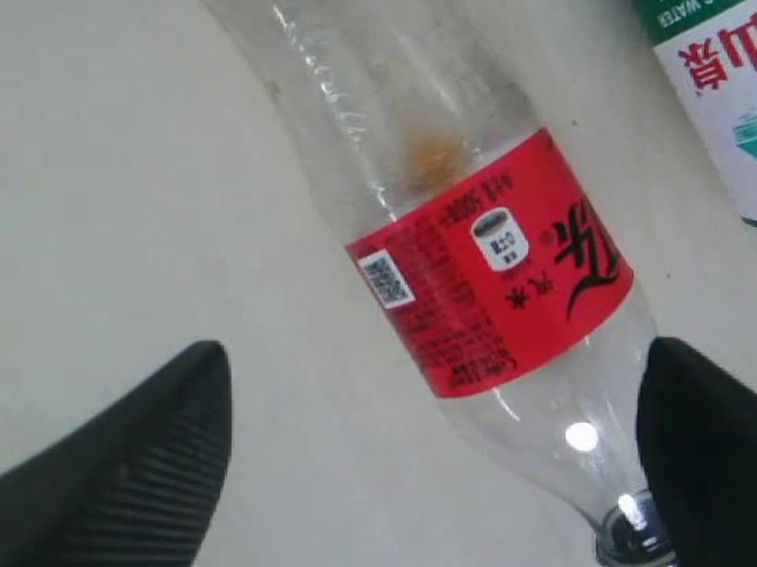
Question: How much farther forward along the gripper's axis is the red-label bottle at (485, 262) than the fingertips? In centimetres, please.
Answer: approx. 4.0cm

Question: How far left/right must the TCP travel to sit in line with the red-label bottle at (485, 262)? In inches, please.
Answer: right 0.5in

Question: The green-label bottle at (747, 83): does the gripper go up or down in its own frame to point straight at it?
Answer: up

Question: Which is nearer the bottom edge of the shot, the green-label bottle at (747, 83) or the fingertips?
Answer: the fingertips

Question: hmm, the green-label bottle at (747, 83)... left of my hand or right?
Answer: right

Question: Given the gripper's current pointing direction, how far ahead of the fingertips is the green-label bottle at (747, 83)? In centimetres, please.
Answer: approx. 5.6cm

